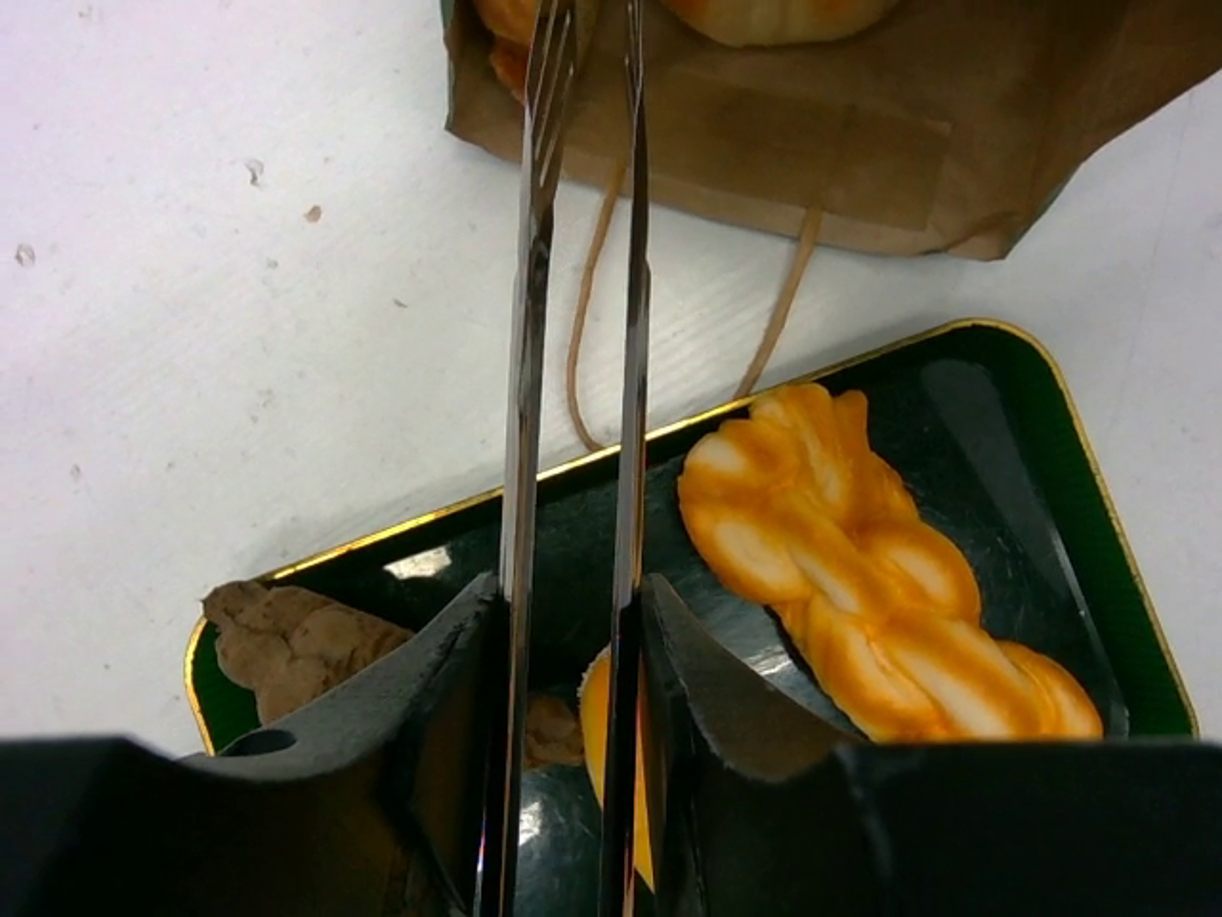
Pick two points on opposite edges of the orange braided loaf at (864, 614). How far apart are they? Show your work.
Actual span ≈ 5.9 cm
Endpoints: (806, 658), (954, 547)
Apparent span = sqrt((954 - 806)^2 + (658 - 547)^2) = 185 px
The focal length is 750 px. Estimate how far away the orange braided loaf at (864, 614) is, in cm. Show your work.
Depth = focal length * actual span / apparent span = 750 * 5.9 / 185 = 23.9 cm
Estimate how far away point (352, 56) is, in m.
0.28
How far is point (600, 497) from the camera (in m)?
0.27
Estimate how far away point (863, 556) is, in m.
0.24
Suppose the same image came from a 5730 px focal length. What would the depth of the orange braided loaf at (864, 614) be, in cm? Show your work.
Depth = focal length * actual span / apparent span = 5730 * 5.9 / 185 = 182.7 cm
